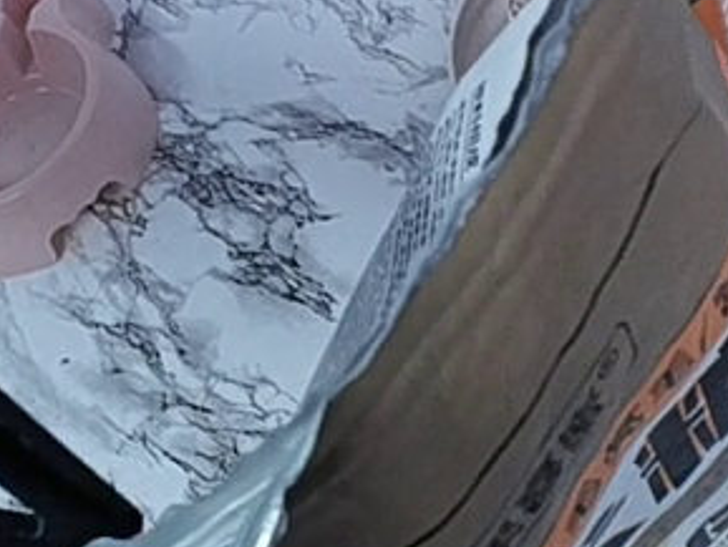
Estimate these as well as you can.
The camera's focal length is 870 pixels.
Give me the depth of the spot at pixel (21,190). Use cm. 43.0 centimeters
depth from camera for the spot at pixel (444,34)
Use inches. 19.3 inches
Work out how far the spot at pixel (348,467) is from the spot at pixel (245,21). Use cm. 46.6 centimeters
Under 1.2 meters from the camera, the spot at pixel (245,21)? Yes
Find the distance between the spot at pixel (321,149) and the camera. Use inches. 18.4 inches
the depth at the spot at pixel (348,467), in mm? 99 millimeters
